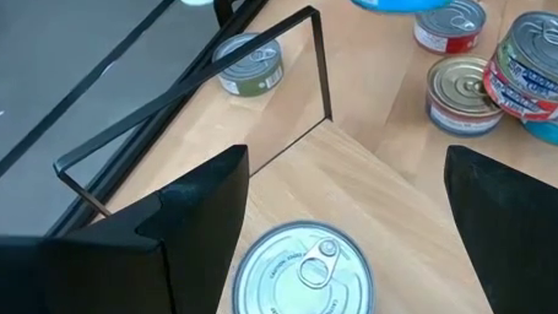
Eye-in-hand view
Operator: If the silver-topped can seen at column 252, row 76 switched sides relative to the gripper, would it end up on the camera's left?
Robot: no
Operator: A curtain drawn sideways across the camera's view hides the gold-lidded can seen at column 465, row 113 sooner than the silver-topped can seen at column 252, row 76. Was it drawn from the left or right?
Robot: right
